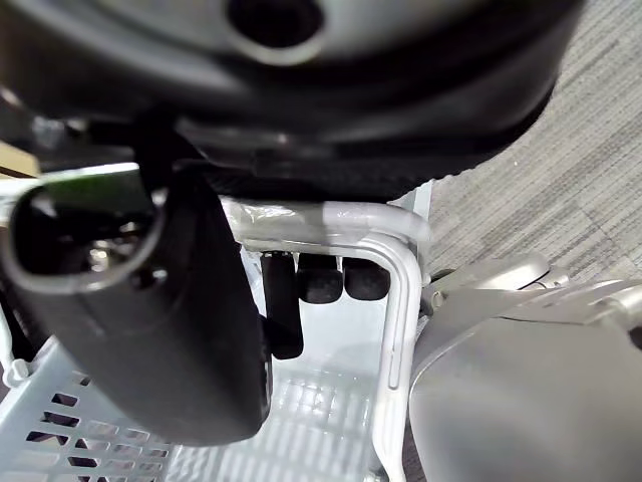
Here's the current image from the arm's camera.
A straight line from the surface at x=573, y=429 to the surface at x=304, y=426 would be twenty-eight centimetres long.
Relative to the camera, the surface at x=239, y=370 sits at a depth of eight centimetres.
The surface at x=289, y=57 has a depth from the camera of four centimetres.
